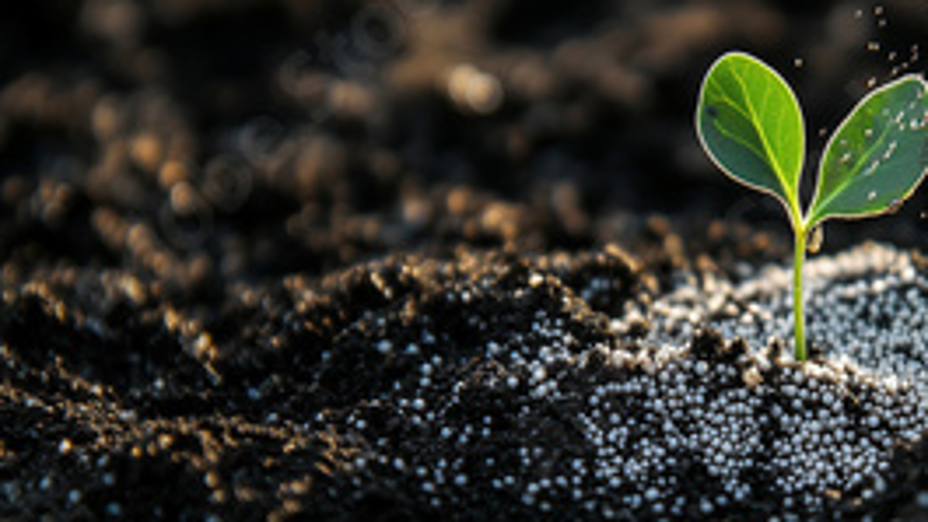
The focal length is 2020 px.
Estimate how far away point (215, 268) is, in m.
0.27
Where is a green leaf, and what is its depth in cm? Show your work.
Position in the image: (754, 127)
Endpoints: (719, 57), (800, 225)
Size in pixels = √((800 - 719)² + (225 - 57)²) = 187 px
Physical size ≈ 2.1 cm
Distance from the camera = focal length × physical size / size in pixels = 2020 × 2.1 / 187 = 22.7 cm
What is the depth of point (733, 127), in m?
0.23
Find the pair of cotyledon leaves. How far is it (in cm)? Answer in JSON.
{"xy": [849, 155], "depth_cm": 23.1}
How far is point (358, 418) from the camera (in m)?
0.23
